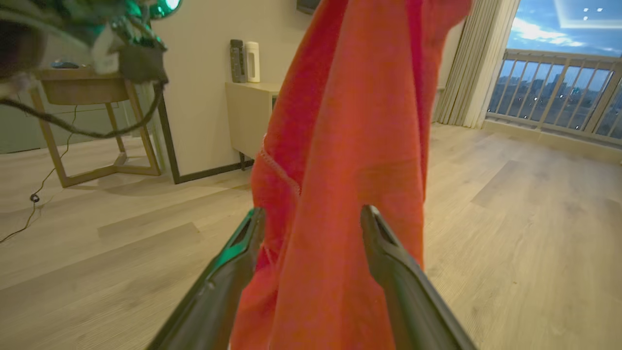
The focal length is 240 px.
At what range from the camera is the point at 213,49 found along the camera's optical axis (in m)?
1.167

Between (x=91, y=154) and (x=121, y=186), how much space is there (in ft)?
1.834

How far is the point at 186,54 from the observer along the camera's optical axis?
110.3 centimetres

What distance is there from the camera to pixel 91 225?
3.174 ft

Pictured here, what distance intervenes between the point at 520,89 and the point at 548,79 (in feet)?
0.915

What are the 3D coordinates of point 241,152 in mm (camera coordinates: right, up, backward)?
(-397, 132, -1384)

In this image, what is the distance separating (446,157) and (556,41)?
2158 millimetres

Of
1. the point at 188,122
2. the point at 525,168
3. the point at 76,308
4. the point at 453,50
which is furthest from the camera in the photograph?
the point at 453,50

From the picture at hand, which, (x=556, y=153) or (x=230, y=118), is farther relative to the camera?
(x=556, y=153)

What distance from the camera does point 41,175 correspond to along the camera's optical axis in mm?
1292

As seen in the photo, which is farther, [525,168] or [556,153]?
[556,153]

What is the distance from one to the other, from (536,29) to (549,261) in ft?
10.053

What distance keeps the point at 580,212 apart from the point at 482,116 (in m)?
2.006

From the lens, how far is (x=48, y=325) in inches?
23.65

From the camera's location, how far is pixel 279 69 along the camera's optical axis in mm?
1430

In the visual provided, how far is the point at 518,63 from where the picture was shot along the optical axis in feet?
9.233

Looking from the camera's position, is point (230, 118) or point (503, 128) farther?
point (503, 128)

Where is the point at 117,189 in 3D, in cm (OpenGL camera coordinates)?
(-99.2, -7.3, -122.4)

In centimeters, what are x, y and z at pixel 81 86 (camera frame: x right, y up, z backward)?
(-98.8, 38.7, -100.6)

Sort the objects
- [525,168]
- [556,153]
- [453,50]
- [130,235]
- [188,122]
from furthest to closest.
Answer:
[453,50]
[556,153]
[525,168]
[188,122]
[130,235]

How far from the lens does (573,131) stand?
265.1 cm

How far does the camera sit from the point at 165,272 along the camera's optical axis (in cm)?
79.3

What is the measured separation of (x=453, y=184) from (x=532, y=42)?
255.3 cm
